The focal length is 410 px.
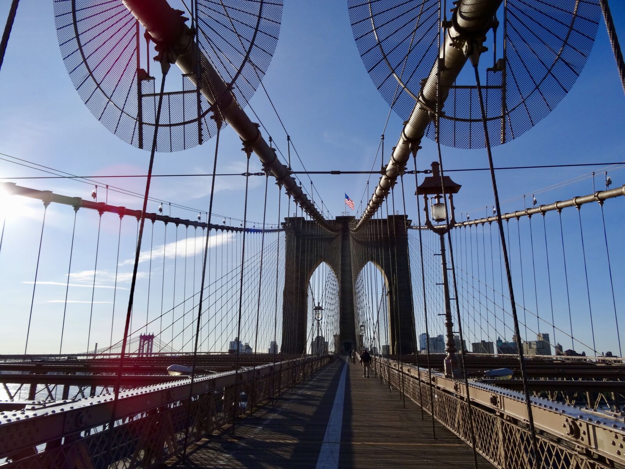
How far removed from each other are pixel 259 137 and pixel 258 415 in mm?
4631

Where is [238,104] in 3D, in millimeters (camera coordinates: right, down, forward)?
(-1019, -1794, 5711)

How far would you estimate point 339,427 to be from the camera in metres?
5.82

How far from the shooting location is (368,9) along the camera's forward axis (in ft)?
15.2

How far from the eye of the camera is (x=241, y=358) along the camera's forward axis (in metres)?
19.2

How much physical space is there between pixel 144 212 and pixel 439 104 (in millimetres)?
2931

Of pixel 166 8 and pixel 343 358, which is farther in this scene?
pixel 343 358

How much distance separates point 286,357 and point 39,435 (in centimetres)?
2381

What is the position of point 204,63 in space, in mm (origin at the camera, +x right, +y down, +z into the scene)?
(-1123, -1771, 4297)

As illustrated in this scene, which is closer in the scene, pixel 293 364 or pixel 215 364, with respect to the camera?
pixel 293 364

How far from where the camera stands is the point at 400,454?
4.38 meters

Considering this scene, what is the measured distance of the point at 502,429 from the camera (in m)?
3.50

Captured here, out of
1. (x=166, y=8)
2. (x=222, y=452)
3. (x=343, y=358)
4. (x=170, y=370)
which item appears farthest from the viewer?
(x=343, y=358)

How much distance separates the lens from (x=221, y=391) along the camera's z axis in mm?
5473

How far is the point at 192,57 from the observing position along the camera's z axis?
4.11m

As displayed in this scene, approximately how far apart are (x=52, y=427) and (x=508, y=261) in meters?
2.91

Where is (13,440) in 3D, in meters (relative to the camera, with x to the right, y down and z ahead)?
(-1.57, 1.08, 2.17)

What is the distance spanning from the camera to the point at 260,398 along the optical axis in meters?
7.63

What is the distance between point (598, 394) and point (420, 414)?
600 cm

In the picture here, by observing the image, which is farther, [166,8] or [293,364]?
[293,364]

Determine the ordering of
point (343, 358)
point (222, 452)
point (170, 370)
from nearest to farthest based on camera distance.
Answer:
point (222, 452), point (170, 370), point (343, 358)

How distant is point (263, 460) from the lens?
406 cm

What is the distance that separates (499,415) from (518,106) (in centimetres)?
301
